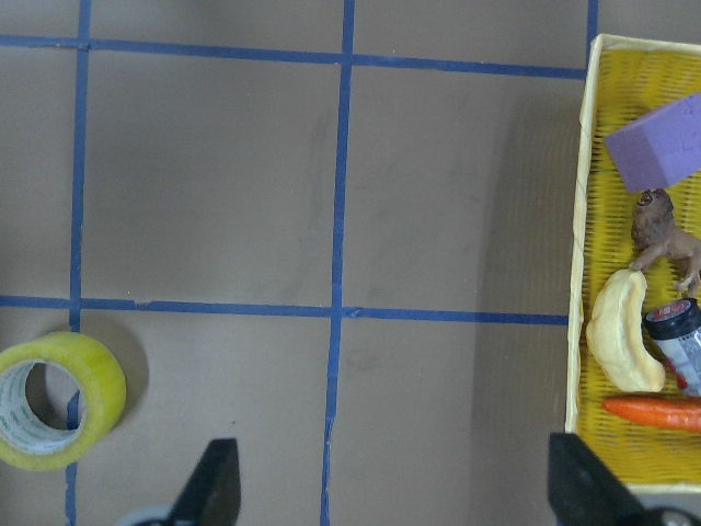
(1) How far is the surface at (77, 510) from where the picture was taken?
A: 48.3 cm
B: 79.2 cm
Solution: A
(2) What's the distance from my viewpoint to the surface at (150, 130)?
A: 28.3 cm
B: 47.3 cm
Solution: B
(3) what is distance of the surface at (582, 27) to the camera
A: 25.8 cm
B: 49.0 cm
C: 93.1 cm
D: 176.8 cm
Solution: B
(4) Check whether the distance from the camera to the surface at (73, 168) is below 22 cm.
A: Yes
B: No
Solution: B
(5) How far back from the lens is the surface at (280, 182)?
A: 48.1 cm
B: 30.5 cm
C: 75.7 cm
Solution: A
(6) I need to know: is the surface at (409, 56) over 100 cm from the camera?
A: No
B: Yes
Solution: A
